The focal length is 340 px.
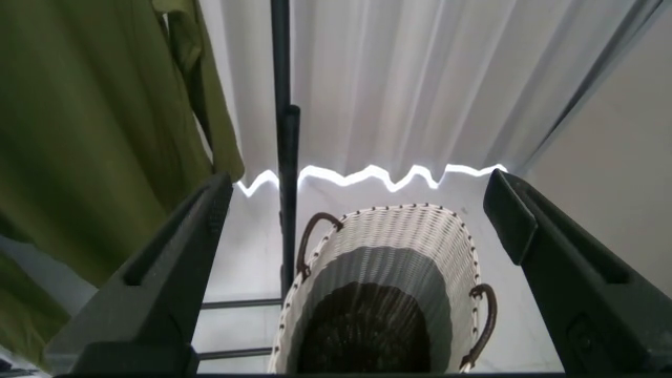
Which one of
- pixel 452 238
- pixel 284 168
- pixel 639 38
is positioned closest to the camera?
pixel 284 168

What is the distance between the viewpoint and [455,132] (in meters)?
1.309

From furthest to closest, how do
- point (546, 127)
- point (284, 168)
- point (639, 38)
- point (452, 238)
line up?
point (546, 127) > point (639, 38) > point (452, 238) > point (284, 168)

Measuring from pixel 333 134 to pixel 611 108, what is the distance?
0.886m

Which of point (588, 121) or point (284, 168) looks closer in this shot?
point (284, 168)

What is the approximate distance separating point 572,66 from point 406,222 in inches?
35.91

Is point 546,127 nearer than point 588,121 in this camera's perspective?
No

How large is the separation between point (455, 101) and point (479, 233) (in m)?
0.530

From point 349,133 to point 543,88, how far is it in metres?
0.721

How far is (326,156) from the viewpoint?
134.3 centimetres

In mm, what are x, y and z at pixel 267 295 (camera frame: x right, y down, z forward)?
(-204, 339, 1057)

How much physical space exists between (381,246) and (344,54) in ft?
1.955

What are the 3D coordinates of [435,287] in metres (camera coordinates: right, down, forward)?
(0.261, 0.256, 0.863)

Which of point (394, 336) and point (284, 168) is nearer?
point (284, 168)

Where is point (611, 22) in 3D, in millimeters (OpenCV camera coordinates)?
(887, -520, 1068)

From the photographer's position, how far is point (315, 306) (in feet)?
2.795

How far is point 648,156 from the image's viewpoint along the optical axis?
906 millimetres

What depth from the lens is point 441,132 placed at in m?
1.306

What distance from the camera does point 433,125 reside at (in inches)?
50.19

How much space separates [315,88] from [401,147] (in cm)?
42.4

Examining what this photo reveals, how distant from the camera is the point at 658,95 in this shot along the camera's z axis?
90.6 centimetres

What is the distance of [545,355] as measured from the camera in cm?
102.3

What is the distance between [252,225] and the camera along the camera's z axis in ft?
4.082
